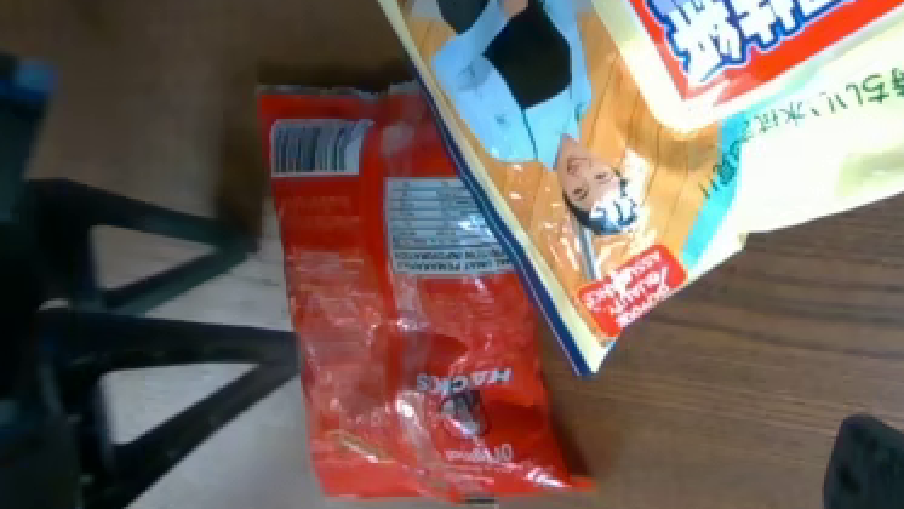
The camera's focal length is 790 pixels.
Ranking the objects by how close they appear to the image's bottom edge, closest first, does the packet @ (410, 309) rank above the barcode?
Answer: Yes.
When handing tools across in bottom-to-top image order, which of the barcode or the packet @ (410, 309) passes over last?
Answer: The barcode.
